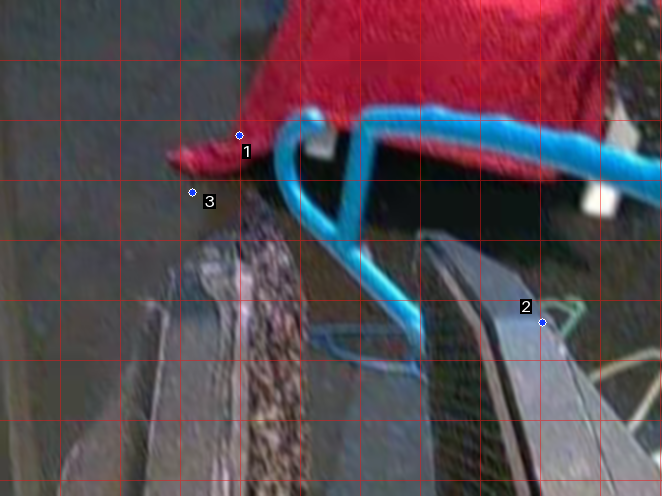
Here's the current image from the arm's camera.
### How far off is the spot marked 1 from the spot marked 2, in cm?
134.0

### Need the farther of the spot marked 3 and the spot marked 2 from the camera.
spot marked 3

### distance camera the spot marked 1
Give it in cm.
141.0

